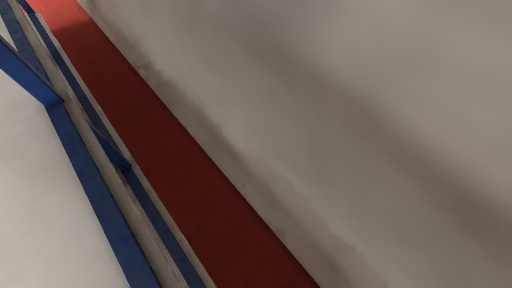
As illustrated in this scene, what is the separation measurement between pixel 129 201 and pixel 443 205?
656 mm

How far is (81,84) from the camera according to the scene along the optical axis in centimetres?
155.4

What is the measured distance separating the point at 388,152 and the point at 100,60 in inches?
91.58

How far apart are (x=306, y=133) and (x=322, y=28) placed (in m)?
0.191

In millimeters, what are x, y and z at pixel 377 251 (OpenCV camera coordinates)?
(241, 214, 462)

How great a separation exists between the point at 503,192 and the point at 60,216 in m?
0.834

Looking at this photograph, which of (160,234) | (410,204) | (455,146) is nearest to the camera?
(455,146)

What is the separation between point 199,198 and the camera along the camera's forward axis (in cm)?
131.2

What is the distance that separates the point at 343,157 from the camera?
0.373m

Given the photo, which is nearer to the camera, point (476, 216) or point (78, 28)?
point (476, 216)

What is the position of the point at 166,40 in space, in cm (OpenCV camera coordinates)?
(-29.4, -34.0, 76.3)

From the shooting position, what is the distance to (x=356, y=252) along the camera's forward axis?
0.543 meters

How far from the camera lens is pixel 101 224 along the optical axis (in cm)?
56.9

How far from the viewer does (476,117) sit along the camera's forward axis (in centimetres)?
19.6

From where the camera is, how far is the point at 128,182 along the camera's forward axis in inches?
45.82

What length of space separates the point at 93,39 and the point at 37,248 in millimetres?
2173

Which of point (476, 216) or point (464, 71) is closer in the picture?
point (464, 71)

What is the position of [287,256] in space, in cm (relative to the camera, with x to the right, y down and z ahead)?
(15.6, 55.7, 115.1)

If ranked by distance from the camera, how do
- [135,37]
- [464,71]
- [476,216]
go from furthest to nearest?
[135,37]
[476,216]
[464,71]

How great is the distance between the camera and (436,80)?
0.204 metres

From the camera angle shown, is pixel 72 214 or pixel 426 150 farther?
pixel 72 214

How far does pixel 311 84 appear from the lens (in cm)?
33.3

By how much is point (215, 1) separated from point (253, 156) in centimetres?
44.8
